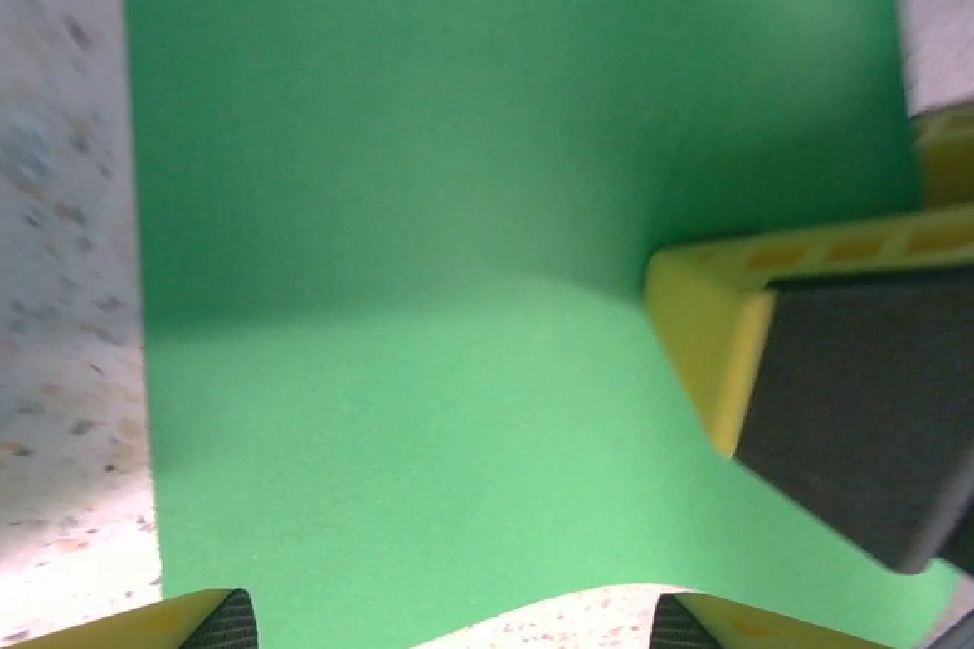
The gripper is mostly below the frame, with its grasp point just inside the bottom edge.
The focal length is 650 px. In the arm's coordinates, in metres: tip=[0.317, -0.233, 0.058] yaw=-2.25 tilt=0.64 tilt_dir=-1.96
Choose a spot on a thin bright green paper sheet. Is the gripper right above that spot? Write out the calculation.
Thin bright green paper sheet: pixel (427, 429)
Spot straight below the gripper: (314, 495)
Gap right in the image ≈ 0.027 m
Gap up in the image ≈ 0.009 m
Image right, in the arm's axes = (cos(yaw), sin(yaw)) = (cos(-2.25), sin(-2.25)) = (-0.628, -0.778)
Image up, in the arm's axes = (-sin(yaw), cos(yaw)) = (0.778, -0.628)
Move = gap right * image right + gap up * image up = 0.027 * (-0.628, -0.778) + 0.009 * (0.778, -0.628) = (-0.010, -0.027) m
Target = tip + move = (0.317, -0.233) + (-0.010, -0.027) = (0.307, -0.260) m
Distance to move = sqrt((-0.010)^2 + (-0.027)^2) = 0.029 m
Lined up (within 0.02 m)? 0.029 >= 0.02, so no
